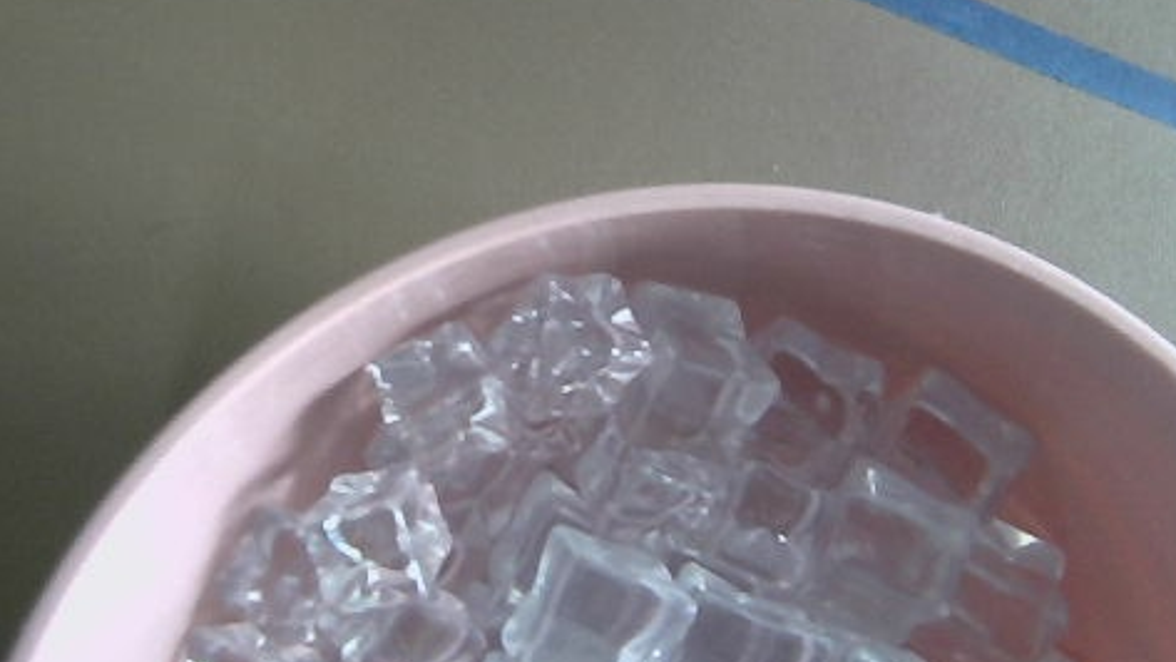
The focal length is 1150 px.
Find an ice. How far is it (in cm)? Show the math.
Pixel: (602, 613)
Edge pixels: (533, 584), (664, 650)
Size in pixels = sqrt((664 - 533)^2 + (650 - 584)^2) = 147 px
Physical size ≈ 2.5 cm
Depth = focal length * physical size / size in pixels = 1150 * 2.5 / 147 = 19.6 cm
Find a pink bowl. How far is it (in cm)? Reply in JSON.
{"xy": [1167, 496], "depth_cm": 18.1}
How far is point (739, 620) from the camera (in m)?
0.195
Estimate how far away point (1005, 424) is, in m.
0.203
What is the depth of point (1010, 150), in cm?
25.8
